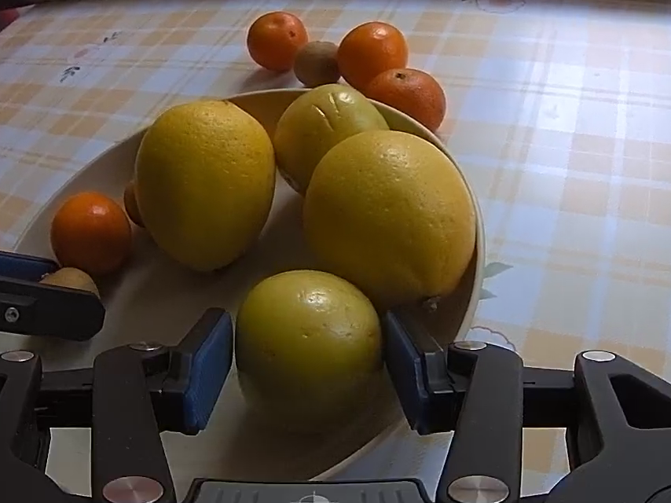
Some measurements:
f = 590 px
(1) Teleop here, how wide is the yellow-green fruit at (205, 176) so I can set the jaws in cm? No need to be exact. Reply in plain English.
Solution: 5 centimetres or so.
(2) From this vantage point, how far off is the yellow-green fruit at (205, 176) in cm? No need to be exact. Reply in plain English.
Solution: That's 20 centimetres.
(3) which is nearer, the large yellow citrus fruit at (305, 332) or the orange at (375, 49)
Reply in plain English.
Solution: The large yellow citrus fruit is in front.
